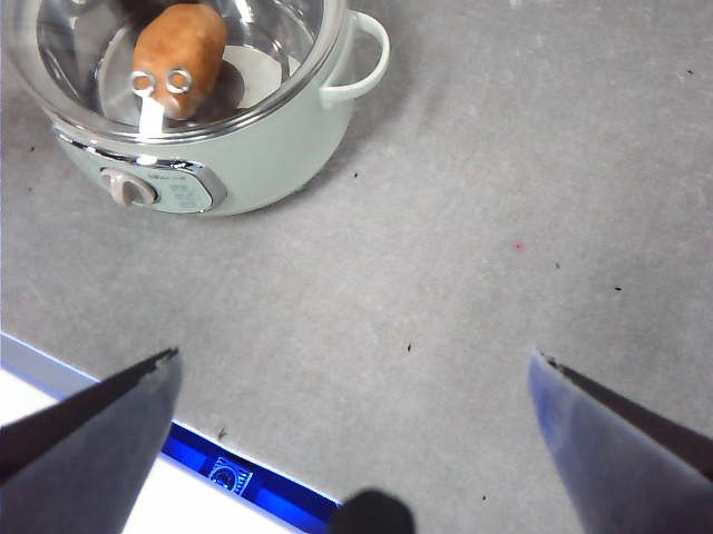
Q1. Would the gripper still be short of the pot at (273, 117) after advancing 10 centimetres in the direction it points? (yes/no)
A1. Yes

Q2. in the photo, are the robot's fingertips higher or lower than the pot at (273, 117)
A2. Lower

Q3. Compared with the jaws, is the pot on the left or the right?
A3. left

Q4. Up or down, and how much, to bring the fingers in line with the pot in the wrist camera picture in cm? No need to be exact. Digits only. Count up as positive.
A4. 4

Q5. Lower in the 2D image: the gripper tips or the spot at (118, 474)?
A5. The spot at (118, 474)

